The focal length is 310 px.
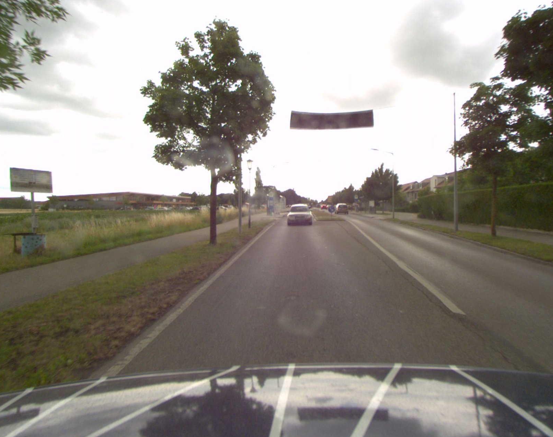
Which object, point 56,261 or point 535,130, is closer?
point 535,130

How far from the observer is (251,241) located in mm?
13966

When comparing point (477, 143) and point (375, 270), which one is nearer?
point (375, 270)

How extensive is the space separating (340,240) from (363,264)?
5.01m

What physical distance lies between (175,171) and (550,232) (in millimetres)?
15516

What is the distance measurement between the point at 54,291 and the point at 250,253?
541cm

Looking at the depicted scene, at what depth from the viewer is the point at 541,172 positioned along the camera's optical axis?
1049 inches

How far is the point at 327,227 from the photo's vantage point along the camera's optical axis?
19723 mm

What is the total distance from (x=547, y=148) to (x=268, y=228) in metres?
15.5

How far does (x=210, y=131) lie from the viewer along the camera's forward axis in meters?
8.99

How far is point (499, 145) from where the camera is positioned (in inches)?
411

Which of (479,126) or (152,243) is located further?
(152,243)

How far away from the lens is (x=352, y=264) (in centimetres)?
830

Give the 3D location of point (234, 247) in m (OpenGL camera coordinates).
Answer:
(-1.46, -1.00, -11.20)

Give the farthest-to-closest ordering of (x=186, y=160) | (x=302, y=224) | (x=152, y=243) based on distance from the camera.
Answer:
(x=302, y=224), (x=152, y=243), (x=186, y=160)

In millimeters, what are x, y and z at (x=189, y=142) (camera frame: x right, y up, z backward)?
(-3235, 2849, -11827)

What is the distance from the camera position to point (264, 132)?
12557mm

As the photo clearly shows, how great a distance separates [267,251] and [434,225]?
571 inches

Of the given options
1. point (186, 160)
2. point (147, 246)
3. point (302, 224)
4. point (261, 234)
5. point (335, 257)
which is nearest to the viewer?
point (335, 257)

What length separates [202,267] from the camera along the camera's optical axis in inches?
323

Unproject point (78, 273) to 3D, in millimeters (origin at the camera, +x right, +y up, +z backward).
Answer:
(-5145, -1419, -8498)

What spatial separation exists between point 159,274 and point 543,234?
15.7m

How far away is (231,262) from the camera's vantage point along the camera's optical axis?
30.0 feet
